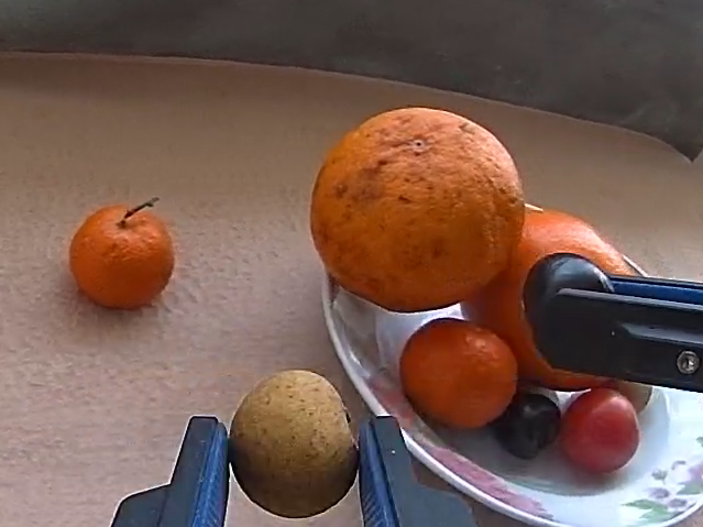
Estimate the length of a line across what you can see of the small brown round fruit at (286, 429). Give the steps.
Real size ≈ 2.7 cm
Edges: (269, 377), (314, 514)
Size in the image = √((314 − 269)² + (514 − 377)²) = 144 px
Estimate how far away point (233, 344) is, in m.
0.240
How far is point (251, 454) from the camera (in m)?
0.117
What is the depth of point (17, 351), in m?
0.210
